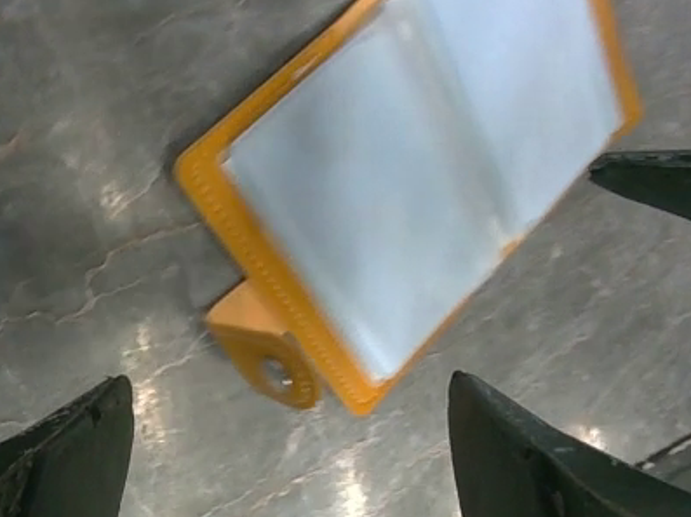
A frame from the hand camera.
From the camera, how far is the spot at 298,378? Round it. Tell me briefly. Looks like 7in.
Measure the straight-line distance from the spot at 632,60 to the spot at 298,378. Round it. Tell me briefly. Roughly 7in in a straight line.
depth from camera for the spot at 467,84
Round it. Answer in a sentence. That's 8in.
What is the depth value of the spot at 187,152? Round it. Tell me briefly. 7in or so.
From the spot at 187,152, how far is the spot at 467,84? Round it. Tell me briefly. Approximately 4in.
Checking: how far is the spot at 632,60 from my camera right now? Round it. Tell me briefly. 11in.
